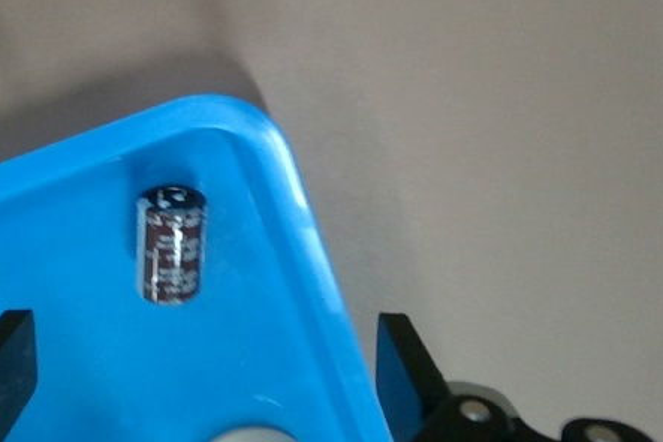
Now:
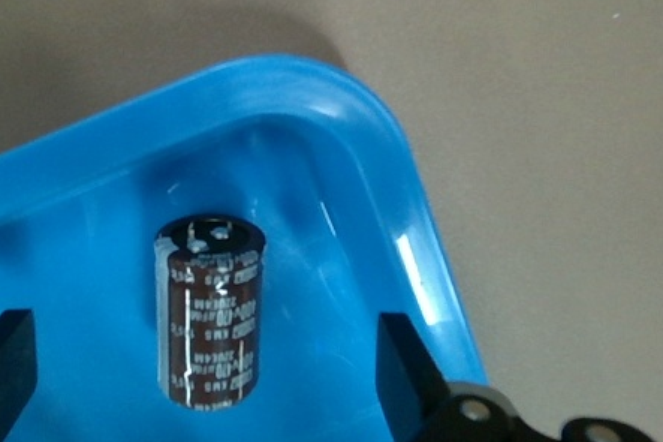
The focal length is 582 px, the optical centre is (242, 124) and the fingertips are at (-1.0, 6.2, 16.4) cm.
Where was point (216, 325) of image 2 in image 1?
[173, 252]
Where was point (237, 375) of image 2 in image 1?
[186, 284]
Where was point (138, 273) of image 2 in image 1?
[125, 219]
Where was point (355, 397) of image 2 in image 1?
[268, 310]
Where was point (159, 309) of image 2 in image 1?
[138, 241]
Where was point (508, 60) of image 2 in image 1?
[367, 92]
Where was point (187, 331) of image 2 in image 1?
[155, 255]
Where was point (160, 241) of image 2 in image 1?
[141, 200]
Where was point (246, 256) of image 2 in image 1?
[193, 211]
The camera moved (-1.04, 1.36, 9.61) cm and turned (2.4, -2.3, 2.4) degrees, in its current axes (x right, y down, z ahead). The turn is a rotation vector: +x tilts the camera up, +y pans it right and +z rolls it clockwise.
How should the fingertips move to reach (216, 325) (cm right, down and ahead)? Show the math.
Match in image 1: (173, 252)
Lens distortion: small
Corrected for the turn = (173, 252) rotated by (-2.4, 2.3, -2.4) degrees = (202, 280)
Parallax in y = 280 - 325 = -45 px
Pixels from centre = 280 - 124 = 156 px
Depth = (focal length · move down - pixels from centre · move ahead) / parallax = (582 · 1.36 - 156 · 9.61) / (-45) = (791.52 - 1499.16) / (-45) = -707.64 / (-45) = 15.7 cm
Right of the camera = (x - centre x) · depth / focal length = (216 - 242) · 15.7 / 582 = -0.7 cm
Down from the camera = (y - centre y) · depth / focal length = (325 - 124) · 15.7 / 582 = 5.4 cm
From the fingertips = (right, down, depth) - fingertips = (-0.7, 5.4, 15.7) - (-1.0, 6.2, 16.4) = (0.3, -0.8, -0.7) cm
Between the fingers? yes
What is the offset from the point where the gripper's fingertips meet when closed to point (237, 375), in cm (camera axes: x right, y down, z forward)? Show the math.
Match in image 1: (186, 284)
Lens distortion: small
Corrected for the turn = (186, 284) rotated by (-2.4, 2.3, -2.4) degrees = (216, 312)
Parallax in y = 312 - 375 = -63 px
Pixels from centre = 312 - 124 = 188 px
Depth = (focal length · move down - pixels from centre · move ahead) / parallax = (582 · 1.36 - 188 · 9.61) / (-63) = (791.52 - 1806.68) / (-63) = -1015.16 / (-63) = 16.1 cm
Right of the camera = (x - centre x) · depth / focal length = (237 - 242) · 16.1 / 582 = -0.1 cm
Down from the camera = (y - centre y) · depth / focal length = (375 - 124) · 16.1 / 582 = 6.9 cm
From the fingertips = (right, down, depth) - fingertips = (-0.1, 6.9, 16.1) - (-1.0, 6.2, 16.4) = (0.9, 0.7, -0.3) cm
Between the fingers? yes
